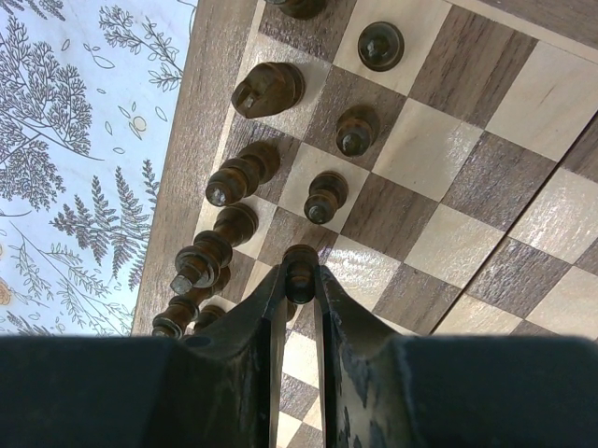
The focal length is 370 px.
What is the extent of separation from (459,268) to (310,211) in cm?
7.1

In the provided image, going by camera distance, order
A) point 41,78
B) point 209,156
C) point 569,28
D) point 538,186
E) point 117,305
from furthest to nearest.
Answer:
point 117,305, point 41,78, point 209,156, point 538,186, point 569,28

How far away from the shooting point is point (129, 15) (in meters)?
0.17

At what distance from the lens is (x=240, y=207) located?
16.1cm

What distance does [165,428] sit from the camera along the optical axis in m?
0.04

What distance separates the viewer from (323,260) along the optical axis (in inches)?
6.56

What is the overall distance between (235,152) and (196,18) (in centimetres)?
5.2

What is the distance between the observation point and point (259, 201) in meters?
0.16

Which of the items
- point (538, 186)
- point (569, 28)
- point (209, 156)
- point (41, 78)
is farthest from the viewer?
point (41, 78)

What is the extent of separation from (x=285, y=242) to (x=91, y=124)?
0.408 ft

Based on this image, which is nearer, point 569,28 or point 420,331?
point 569,28

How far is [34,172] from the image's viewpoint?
215 mm

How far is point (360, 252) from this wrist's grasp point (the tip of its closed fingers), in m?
0.03

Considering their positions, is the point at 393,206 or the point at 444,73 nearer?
the point at 444,73

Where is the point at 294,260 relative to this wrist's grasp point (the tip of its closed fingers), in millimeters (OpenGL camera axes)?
(-1, 6, 1)

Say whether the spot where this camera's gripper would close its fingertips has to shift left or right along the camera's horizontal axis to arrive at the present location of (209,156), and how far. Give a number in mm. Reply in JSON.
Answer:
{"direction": "left", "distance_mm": 39}

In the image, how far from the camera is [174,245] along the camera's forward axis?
183mm

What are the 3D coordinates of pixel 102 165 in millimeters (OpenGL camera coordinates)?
(-112, 35, -202)

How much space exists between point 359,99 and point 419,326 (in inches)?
4.13

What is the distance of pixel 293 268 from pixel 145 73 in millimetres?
120

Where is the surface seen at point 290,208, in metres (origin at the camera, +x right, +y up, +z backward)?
(-0.006, 0.008, -0.160)

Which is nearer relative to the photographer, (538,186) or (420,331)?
(538,186)

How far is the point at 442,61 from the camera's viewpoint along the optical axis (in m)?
0.12

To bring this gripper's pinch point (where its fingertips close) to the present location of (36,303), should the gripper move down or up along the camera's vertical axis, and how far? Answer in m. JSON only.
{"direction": "down", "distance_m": 0.036}

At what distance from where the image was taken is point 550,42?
0.12 m

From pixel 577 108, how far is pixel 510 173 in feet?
0.09

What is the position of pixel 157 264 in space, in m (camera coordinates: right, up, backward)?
(-0.076, -0.019, -0.190)
